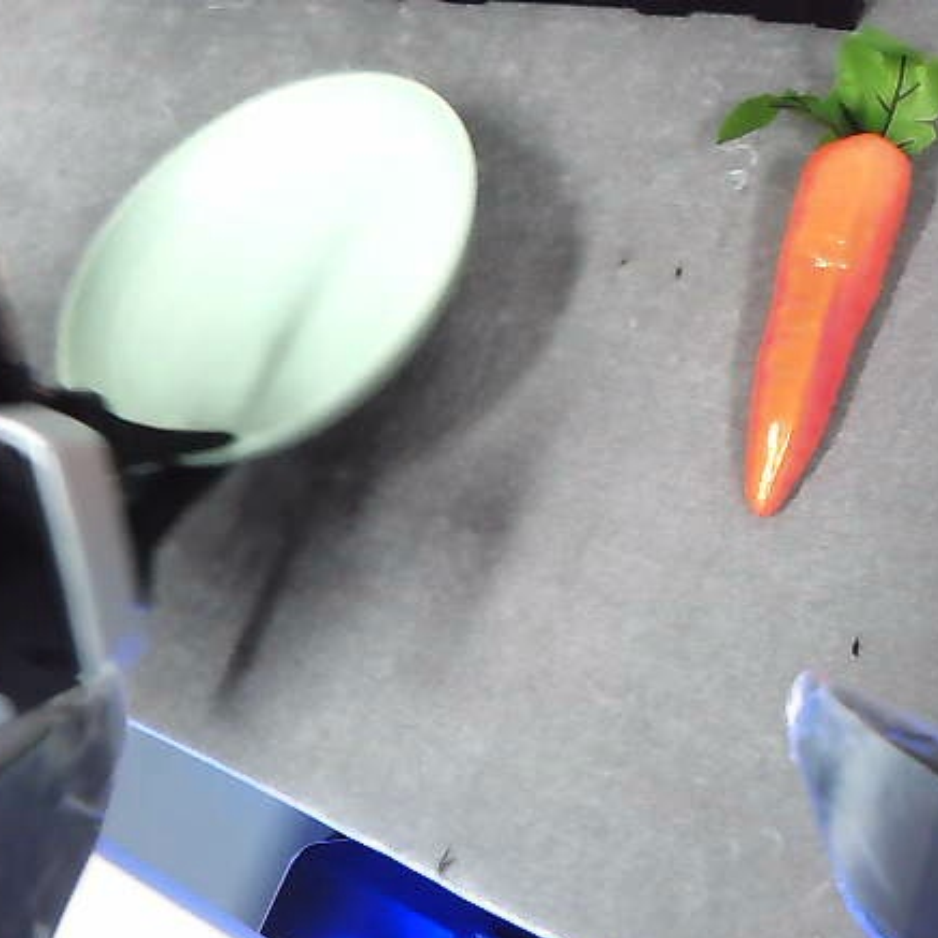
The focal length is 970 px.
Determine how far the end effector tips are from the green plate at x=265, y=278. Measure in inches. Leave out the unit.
13.3
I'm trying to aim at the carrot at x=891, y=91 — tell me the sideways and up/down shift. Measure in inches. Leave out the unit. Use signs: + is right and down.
(+6.1, -3.4)
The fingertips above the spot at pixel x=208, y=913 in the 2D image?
yes
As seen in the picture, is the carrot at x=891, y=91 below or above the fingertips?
above
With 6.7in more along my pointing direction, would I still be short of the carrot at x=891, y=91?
yes
